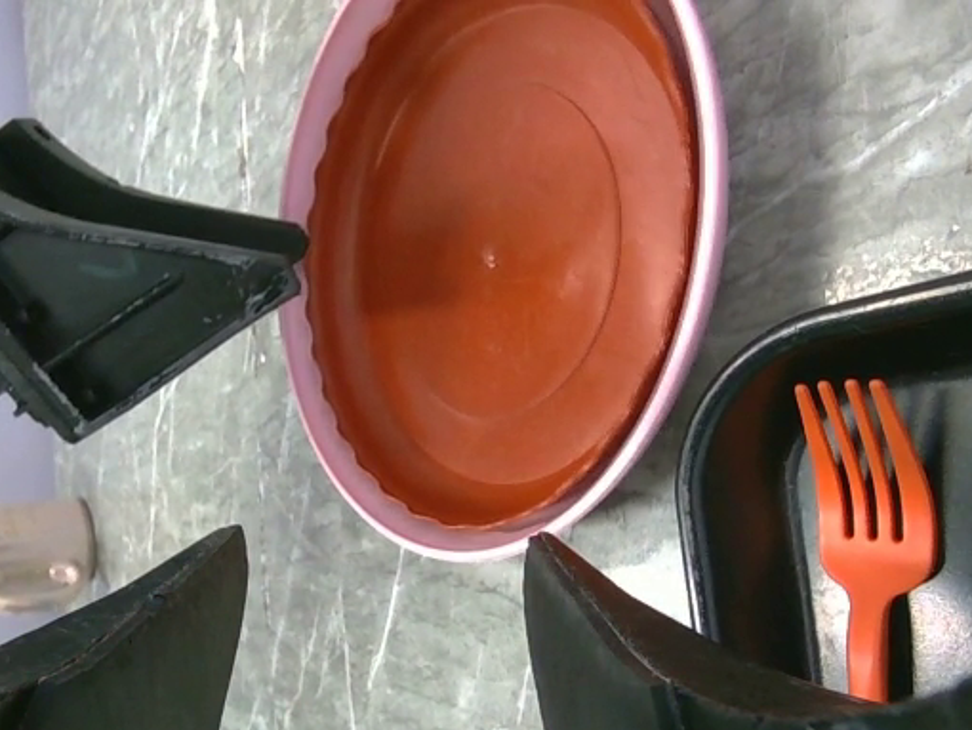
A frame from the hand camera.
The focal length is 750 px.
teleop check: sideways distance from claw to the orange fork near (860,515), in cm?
10.2 centimetres to the right.

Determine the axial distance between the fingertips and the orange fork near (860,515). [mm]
Estimated 11 millimetres.

